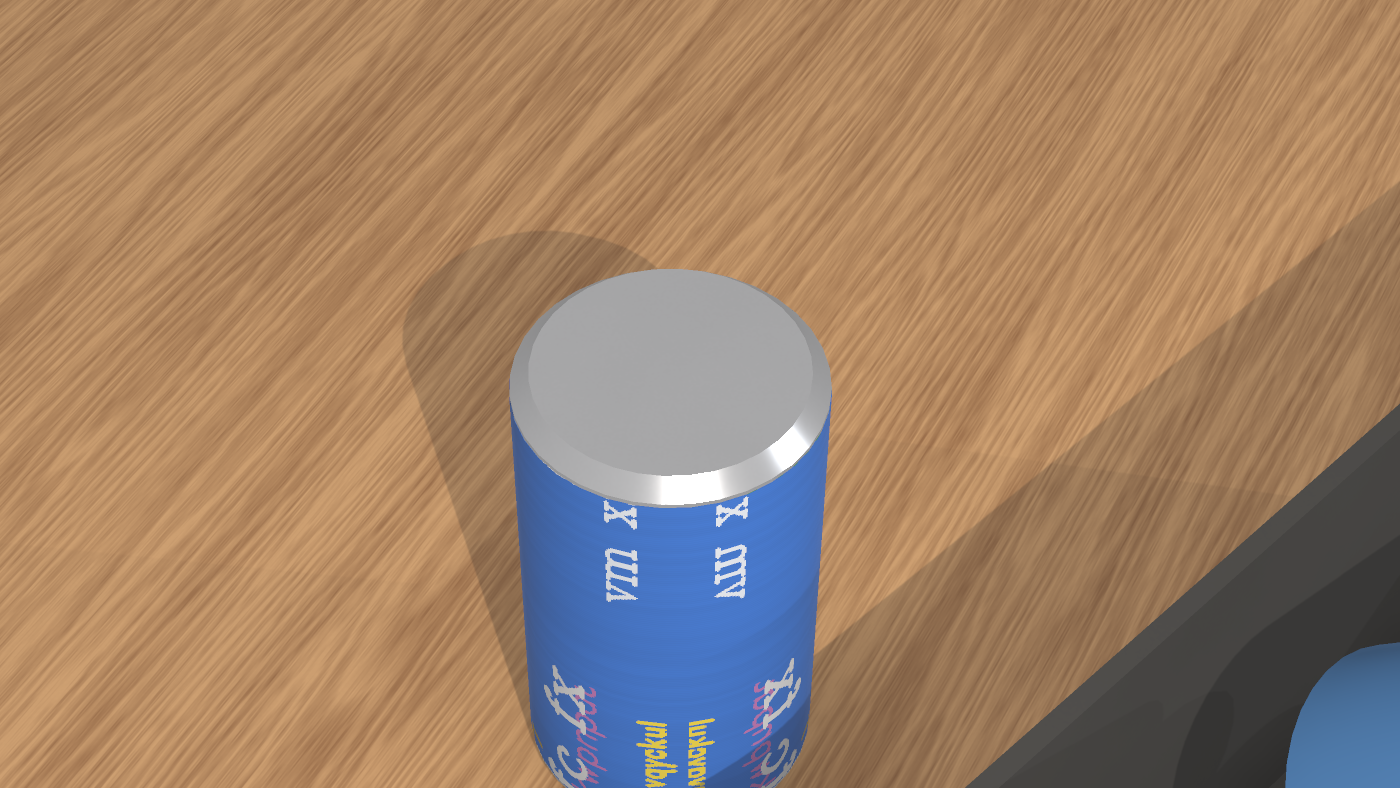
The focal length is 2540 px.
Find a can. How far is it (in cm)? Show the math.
Location: (670, 530)
Edge pixels: (518, 528), (822, 528)
Span in the image = 822 - 518 = 304 px
Actual span ≈ 6.4 cm
Distance = focal length * actual span / span in the image = 2540 * 6.4 / 304 = 53.5 cm
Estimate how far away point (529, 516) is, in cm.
52.7
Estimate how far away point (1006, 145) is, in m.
0.747
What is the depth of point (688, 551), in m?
0.509
